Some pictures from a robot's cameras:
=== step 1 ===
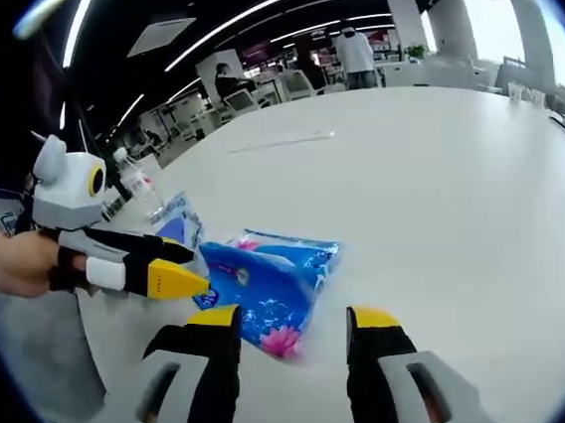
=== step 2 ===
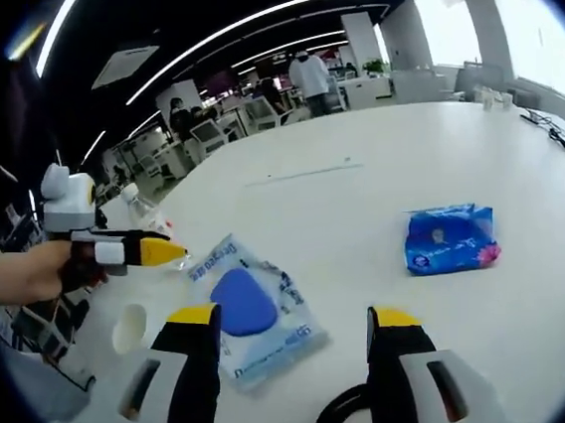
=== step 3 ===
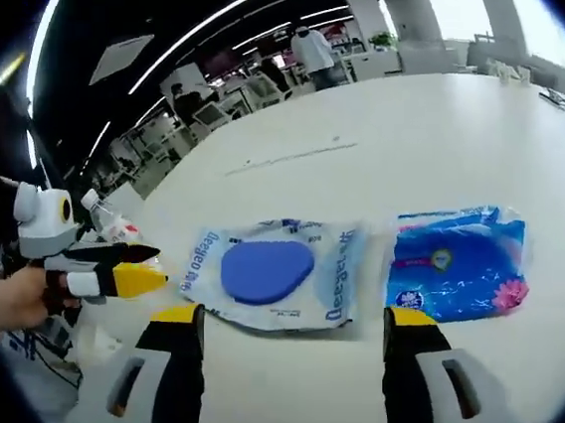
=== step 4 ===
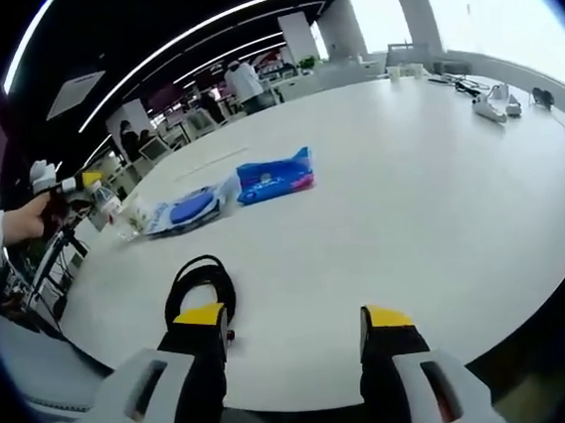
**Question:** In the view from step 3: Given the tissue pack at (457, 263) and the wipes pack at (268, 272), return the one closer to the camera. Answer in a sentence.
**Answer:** Between the tissue pack at (457, 263) and the wipes pack at (268, 272), the one more in the foreground is the tissue pack.

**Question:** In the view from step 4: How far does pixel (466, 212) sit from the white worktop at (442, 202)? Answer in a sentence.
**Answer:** The estimated distance from pixel (466, 212) to the white worktop at (442, 202) is 0.1 feet.

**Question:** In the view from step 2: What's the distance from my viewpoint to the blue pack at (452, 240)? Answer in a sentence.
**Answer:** The blue pack at (452, 240) is at a depth of 0.6 feet.

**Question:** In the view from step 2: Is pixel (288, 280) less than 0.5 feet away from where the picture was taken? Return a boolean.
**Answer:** false

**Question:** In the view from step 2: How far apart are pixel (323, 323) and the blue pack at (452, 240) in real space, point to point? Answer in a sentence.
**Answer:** The distance from pixel (323, 323) to the blue pack at (452, 240) is 0.6 feet.

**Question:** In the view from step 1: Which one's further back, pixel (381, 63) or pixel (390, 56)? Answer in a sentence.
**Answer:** Of pixel (381, 63) and pixel (390, 56), the camera is farther from pixel (390, 56).

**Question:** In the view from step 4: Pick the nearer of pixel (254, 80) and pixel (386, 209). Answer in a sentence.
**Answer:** Of pixel (254, 80) and pixel (386, 209), the shallower in depth is pixel (386, 209).

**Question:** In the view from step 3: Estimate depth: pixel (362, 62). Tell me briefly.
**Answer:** Looking through the camera, pixel (362, 62) is about 7.1 feet away.

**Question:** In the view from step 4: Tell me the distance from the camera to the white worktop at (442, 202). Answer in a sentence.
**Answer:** By my estimate, the white worktop at (442, 202) is 0.6 feet from the camera.

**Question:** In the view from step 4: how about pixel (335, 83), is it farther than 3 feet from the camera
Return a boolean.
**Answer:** true

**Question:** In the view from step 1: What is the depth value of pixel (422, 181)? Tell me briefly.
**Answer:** The camera sees pixel (422, 181) at a depth of 0.7 feet.

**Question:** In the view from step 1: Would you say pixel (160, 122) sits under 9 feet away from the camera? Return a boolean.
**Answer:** false

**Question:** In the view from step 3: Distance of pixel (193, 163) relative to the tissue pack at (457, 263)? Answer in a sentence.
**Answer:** Going straight from the tissue pack at (457, 263) to pixel (193, 163) covers 2.5 feet.

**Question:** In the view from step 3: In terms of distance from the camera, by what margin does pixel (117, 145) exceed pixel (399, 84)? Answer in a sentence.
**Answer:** The distance from the camera to pixel (117, 145) exceeds that to pixel (399, 84) by 12.4 feet.

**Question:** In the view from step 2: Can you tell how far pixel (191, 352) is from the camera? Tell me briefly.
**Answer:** Measured from the camera, pixel (191, 352) is 0.2 feet away.

